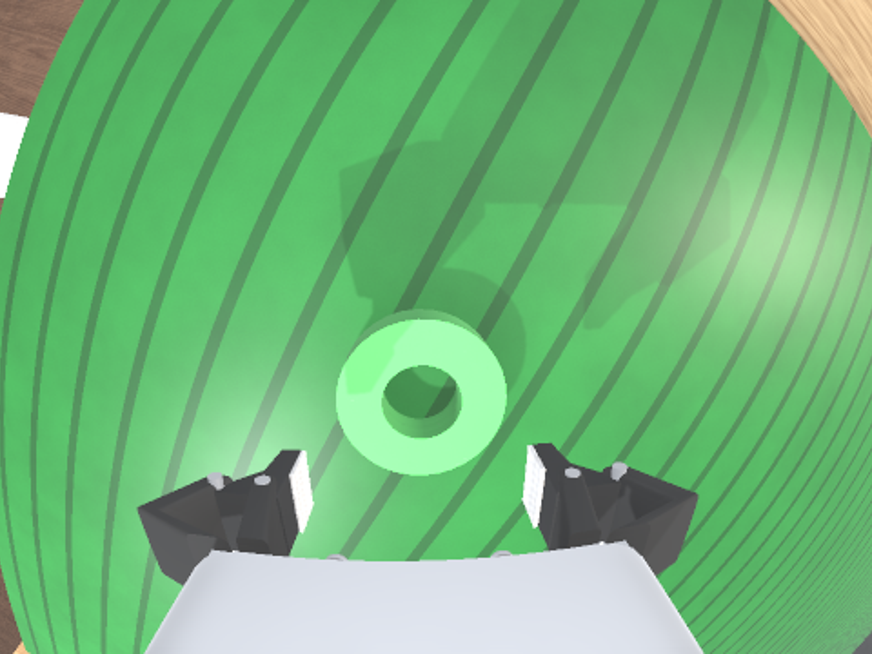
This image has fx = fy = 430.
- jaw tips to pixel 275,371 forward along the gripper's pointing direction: 0.052 m.
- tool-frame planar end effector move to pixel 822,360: Right 0.274 m, up 0.016 m.
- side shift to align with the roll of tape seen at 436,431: Right 0.009 m.
